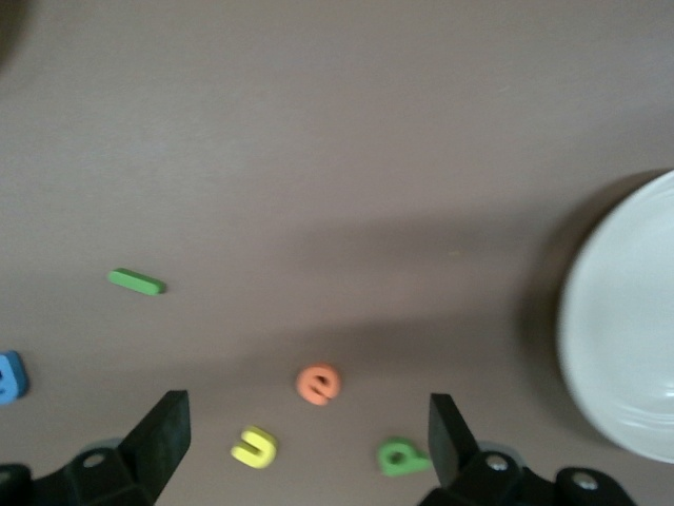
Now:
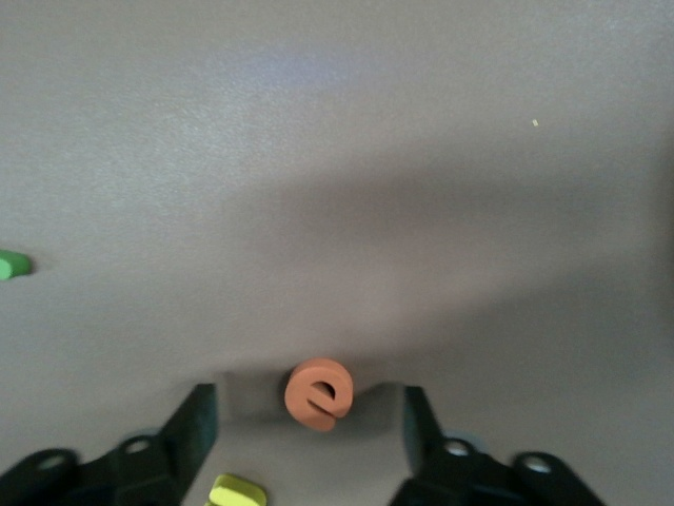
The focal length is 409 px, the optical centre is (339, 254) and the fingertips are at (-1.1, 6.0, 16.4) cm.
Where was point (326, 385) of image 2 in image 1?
[323, 378]
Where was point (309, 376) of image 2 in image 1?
[311, 372]
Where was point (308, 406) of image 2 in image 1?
[311, 389]
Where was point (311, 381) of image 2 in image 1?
[312, 375]
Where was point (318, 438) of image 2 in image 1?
[316, 409]
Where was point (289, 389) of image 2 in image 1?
[301, 378]
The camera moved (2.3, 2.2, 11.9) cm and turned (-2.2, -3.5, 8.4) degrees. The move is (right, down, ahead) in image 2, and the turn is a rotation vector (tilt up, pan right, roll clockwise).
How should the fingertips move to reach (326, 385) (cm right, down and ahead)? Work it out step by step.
Match in image 1: (323, 378)
Lens distortion: small
Without the rotation = (323, 378) rotated by (2.2, 3.5, -8.4) degrees = (365, 360)
Shift in x = 365 − 326 = 39 px
Pixels from centre = 365 − 339 = 26 px
Depth = (focal length × move right − pixels from centre × move ahead) ÷ shift = (409 × 2.3 − 26 × 11.9) ÷ 39 = (940.7 − 309.4) ÷ 39 = 631.3 ÷ 39 = 16.2 cm
Right of the camera = (x − centre x) × depth ÷ focal length = (326 − 339) × 16.2 ÷ 409 = -0.5 cm
Down from the camera = (y − centre y) × depth ÷ focal length = (385 − 254) × 16.2 ÷ 409 = 5.2 cm
Offset = (right, down, depth) − fingertips = (-0.5, 5.2, 16.2) − (-1.1, 6.0, 16.4) = (0.6, -0.8, -0.2) cm
Would the fingertips close on that exact spot? yes
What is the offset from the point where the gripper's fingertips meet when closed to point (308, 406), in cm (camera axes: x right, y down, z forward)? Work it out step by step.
Match in image 1: (311, 389)
Lens distortion: small
Without the rotation = (311, 389) rotated by (2.2, 3.5, -8.4) degrees = (355, 373)
Shift in x = 355 − 308 = 47 px
Pixels from centre = 355 − 339 = 16 px
Depth = (focal length × move right − pixels from centre × move ahead) ÷ shift = (409 × 2.3 − 16 × 11.9) ÷ 47 = (940.7 − 190.4) ÷ 47 = 750.3 ÷ 47 = 16.0 cm
Right of the camera = (x − centre x) × depth ÷ focal length = (308 − 339) × 16.0 ÷ 409 = -1.2 cm
Down from the camera = (y − centre y) × depth ÷ focal length = (406 − 254) × 16.0 ÷ 409 = 5.9 cm
Offset = (right, down, depth) − fingertips = (-1.2, 5.9, 16.0) − (-1.1, 6.0, 16.4) = (-0.1, -0.1, -0.4) cm
Would the fingertips close on that exact spot? yes
